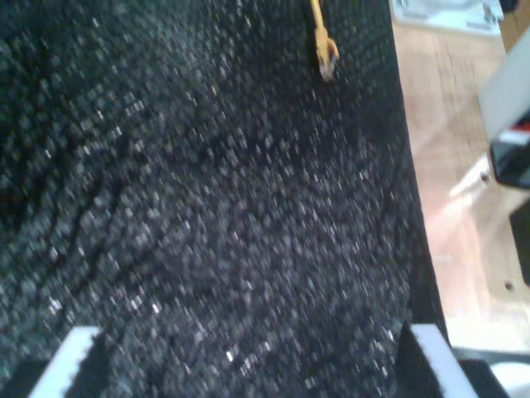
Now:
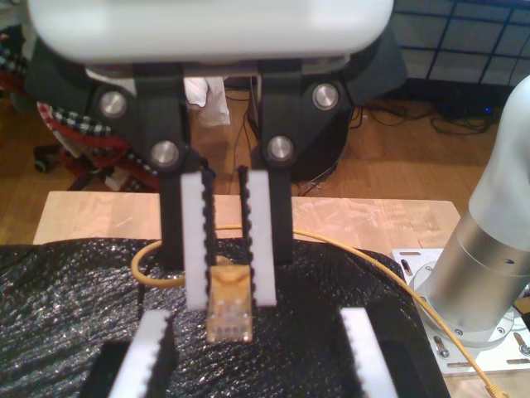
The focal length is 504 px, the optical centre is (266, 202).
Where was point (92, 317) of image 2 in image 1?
out of view
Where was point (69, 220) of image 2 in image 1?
out of view
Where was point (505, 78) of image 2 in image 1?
out of view
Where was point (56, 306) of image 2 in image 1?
out of view
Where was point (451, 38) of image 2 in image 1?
out of view
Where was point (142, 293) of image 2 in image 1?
out of view
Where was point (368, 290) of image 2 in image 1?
out of view
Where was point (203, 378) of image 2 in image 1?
out of view
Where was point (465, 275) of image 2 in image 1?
out of view
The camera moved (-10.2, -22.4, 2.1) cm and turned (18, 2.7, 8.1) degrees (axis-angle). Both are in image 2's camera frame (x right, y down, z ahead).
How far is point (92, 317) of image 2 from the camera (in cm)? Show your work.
Same point in image 1: out of view, so can't triangulate
Depth ≈ 47.9 cm
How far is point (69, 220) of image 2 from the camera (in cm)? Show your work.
Same point in image 1: out of view, so can't triangulate
Depth ≈ 67.6 cm
